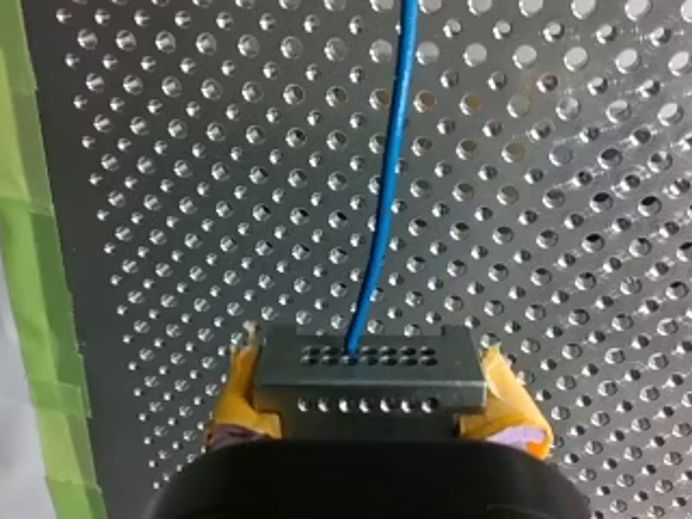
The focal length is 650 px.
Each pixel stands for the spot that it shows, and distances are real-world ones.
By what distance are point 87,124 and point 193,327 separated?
0.123 m

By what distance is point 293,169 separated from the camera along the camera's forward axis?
1.040ft

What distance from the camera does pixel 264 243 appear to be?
13.48 inches

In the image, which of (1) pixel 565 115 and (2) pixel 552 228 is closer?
(1) pixel 565 115

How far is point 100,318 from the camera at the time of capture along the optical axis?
0.391 metres

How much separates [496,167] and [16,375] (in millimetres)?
338

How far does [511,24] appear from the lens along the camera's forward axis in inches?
10.46

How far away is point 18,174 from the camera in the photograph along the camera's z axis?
35.6 centimetres

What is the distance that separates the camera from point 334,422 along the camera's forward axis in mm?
117

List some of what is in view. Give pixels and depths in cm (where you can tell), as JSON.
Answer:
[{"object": "dark grey rectangular connector", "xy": [368, 362], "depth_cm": 12.1}, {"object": "thin blue cable", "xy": [390, 163]}, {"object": "perforated metal table", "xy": [602, 217], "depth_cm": 29.2}]

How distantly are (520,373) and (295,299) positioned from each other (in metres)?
0.126

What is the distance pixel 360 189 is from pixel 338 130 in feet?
0.097

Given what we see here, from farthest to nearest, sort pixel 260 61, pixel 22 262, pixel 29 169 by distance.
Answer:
pixel 22 262 > pixel 29 169 > pixel 260 61

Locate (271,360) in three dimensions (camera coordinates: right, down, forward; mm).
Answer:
(-14, 19, 122)

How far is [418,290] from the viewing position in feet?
1.086

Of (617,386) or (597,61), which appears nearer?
(597,61)

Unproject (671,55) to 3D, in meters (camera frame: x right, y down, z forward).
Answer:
(0.128, -0.080, 0.256)

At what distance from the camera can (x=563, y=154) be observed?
285 mm
